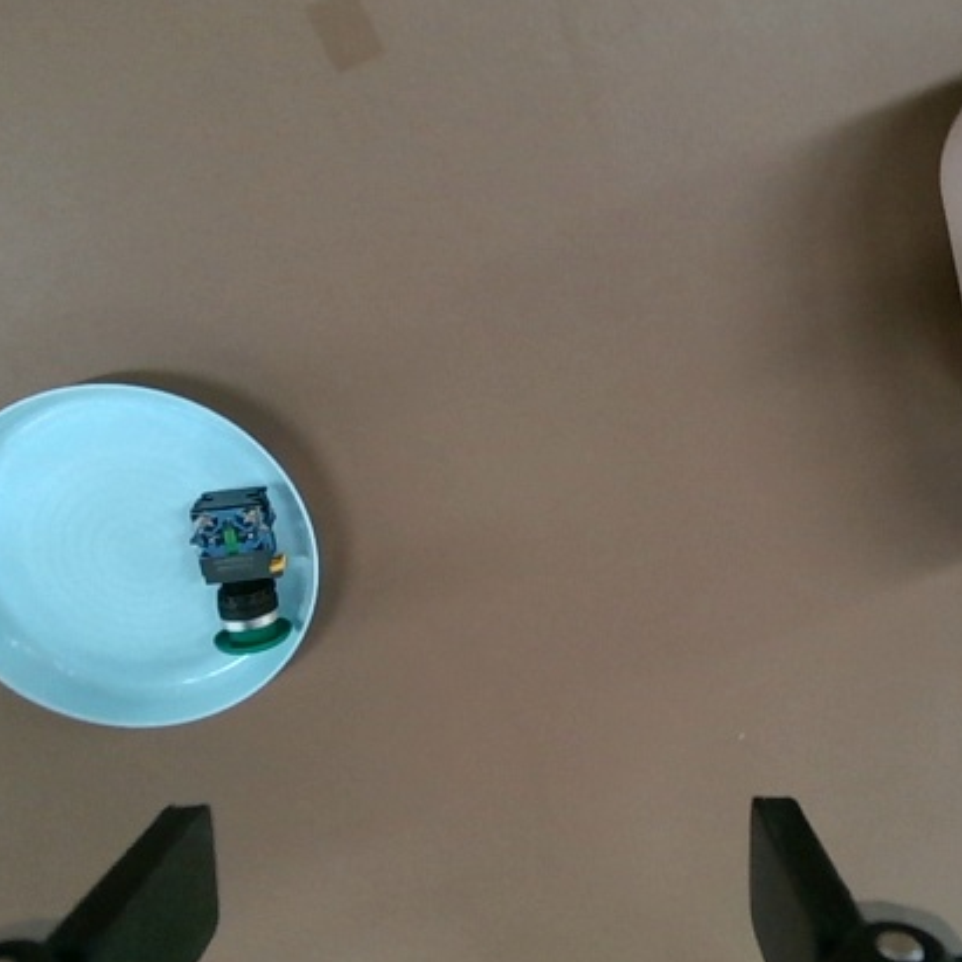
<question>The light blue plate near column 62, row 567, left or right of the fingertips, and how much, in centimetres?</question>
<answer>23.7 centimetres to the left.</answer>
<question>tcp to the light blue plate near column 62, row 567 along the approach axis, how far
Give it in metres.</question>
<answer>0.295 metres.</answer>
